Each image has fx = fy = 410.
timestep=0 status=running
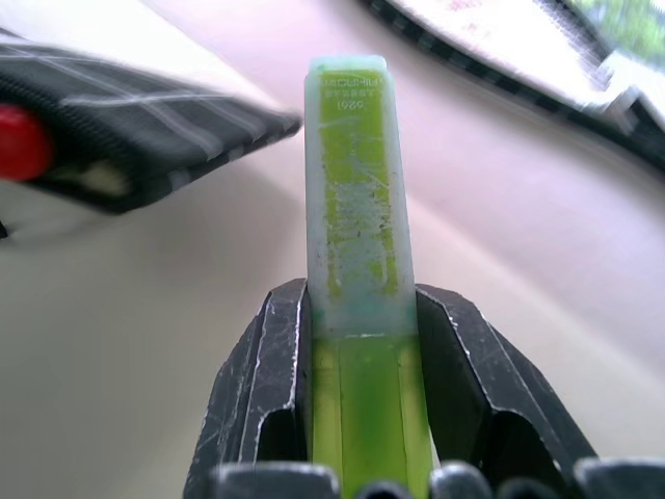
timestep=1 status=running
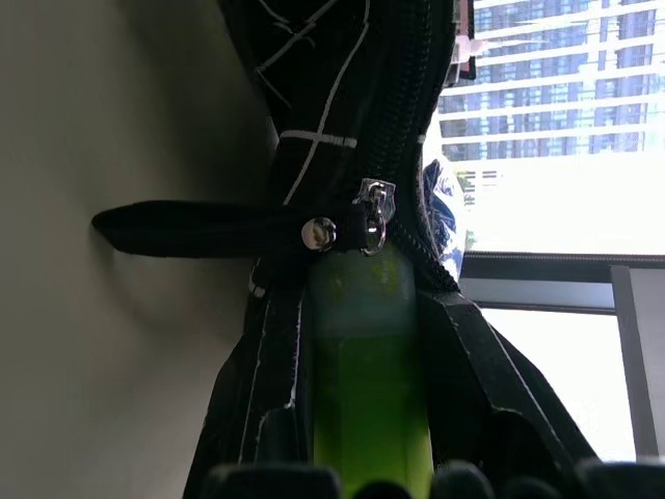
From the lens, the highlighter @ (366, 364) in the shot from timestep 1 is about 82mm away.
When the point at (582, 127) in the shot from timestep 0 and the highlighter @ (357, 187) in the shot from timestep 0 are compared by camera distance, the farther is the point at (582, 127) in the shot from timestep 0.
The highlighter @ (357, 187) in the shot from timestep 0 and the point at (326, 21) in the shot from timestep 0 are 206mm apart.
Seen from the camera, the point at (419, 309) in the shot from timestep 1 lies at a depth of 86mm.
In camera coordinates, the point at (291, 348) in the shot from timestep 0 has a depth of 67mm.
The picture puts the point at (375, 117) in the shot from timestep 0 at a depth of 103mm.
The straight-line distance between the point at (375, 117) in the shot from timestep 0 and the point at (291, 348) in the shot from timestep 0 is 64mm.
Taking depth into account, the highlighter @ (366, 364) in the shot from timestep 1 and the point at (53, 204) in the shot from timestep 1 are 72mm apart.
